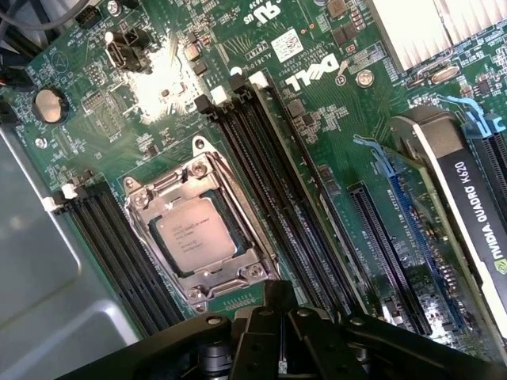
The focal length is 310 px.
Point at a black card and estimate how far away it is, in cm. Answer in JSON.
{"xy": [467, 206], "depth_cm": 9.0}
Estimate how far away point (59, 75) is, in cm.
19.3
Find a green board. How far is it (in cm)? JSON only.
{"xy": [333, 119], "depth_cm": 16.0}
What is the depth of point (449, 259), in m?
0.107
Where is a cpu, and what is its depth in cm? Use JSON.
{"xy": [196, 234], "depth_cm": 18.7}
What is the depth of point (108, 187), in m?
0.205
